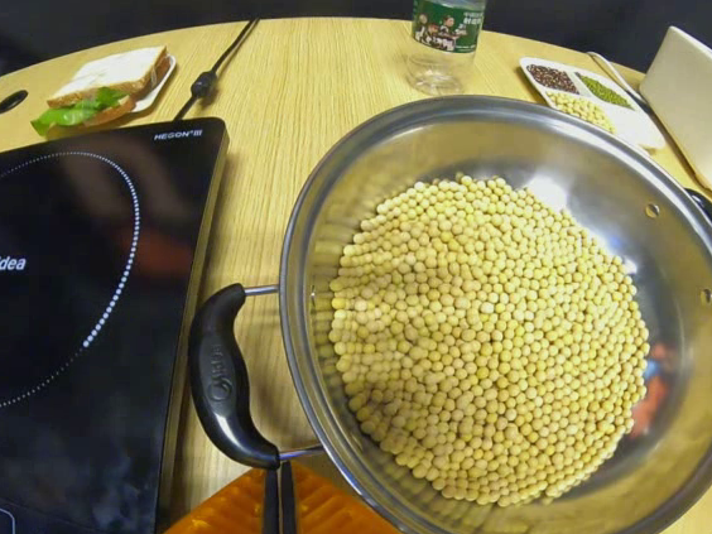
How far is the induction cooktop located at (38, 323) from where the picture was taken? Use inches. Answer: Approximately 6.4 in.
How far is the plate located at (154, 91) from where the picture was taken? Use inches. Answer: Approximately 13.2 in.
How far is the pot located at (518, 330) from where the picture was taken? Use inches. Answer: Approximately 8.8 in.
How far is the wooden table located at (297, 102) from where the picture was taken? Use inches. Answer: Approximately 13.7 in.
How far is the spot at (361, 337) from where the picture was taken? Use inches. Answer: Approximately 8.3 in.
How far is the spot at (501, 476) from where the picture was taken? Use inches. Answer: Approximately 6.9 in.
